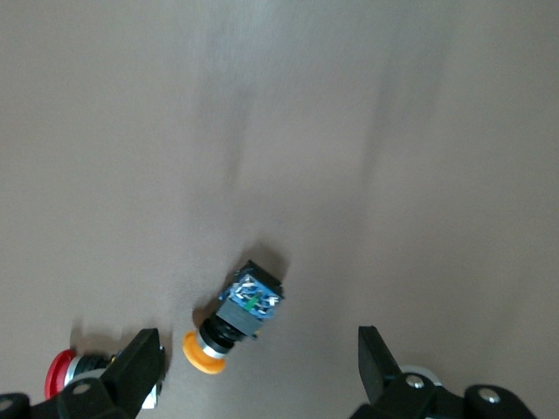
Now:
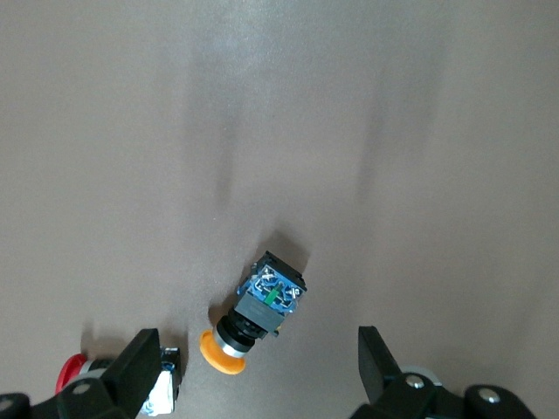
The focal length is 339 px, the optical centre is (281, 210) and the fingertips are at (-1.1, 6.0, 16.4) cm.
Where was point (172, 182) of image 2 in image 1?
[173, 182]
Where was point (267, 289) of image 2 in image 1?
[248, 296]
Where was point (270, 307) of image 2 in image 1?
[249, 313]
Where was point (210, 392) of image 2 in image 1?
[192, 388]
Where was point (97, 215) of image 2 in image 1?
[91, 217]
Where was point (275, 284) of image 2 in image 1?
[255, 292]
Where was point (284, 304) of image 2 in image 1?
[262, 310]
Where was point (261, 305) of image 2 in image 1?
[241, 311]
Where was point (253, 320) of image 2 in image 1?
[233, 325]
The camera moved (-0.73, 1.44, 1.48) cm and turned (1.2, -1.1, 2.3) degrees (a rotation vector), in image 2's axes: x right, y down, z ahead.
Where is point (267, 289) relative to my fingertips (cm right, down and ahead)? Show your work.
Match in image 1: (248, 296)
Lens distortion: small
Without the rotation = (248, 296) rotated by (-1.2, 1.1, -2.3) degrees = (258, 305)
Parallax in y = 305 - 289 = 16 px
Pixels from centre = 305 - 210 = 95 px
Depth = (focal length · move down - pixels from centre · move ahead) / parallax = (339 · 1.44 - 95 · 1.48) / 16 = (488.16 - 140.6) / 16 = 347.56 / 16 = 21.7 cm
Right of the camera = (x - centre x) · depth / focal length = (267 - 281) · 21.7 / 339 = -0.9 cm
Down from the camera = (y - centre y) · depth / focal length = (289 - 210) · 21.7 / 339 = 5.1 cm
From the fingertips = (right, down, depth) - fingertips = (-0.9, 5.1, 21.7) - (-1.1, 6.0, 16.4) = (0.2, -0.9, 5.3) cm
Between the fingers? no
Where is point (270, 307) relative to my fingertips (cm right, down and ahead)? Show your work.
Match in image 1: (249, 313)
Lens distortion: small
Without the rotation = (249, 313) rotated by (-1.2, 1.1, -2.3) degrees = (260, 322)
Parallax in y = 322 - 307 = 15 px
Pixels from centre = 322 - 210 = 112 px
Depth = (focal length · move down - pixels from centre · move ahead) / parallax = (339 · 1.44 - 112 · 1.48) / 15 = (488.16 - 165.76) / 15 = 322.4 / 15 = 21.5 cm
Right of the camera = (x - centre x) · depth / focal length = (270 - 281) · 21.5 / 339 = -0.7 cm
Down from the camera = (y - centre y) · depth / focal length = (307 - 210) · 21.5 / 339 = 6.2 cm
From the fingertips = (right, down, depth) - fingertips = (-0.7, 6.2, 21.5) - (-1.1, 6.0, 16.4) = (0.4, 0.2, 5.1) cm
Between the fingers? no
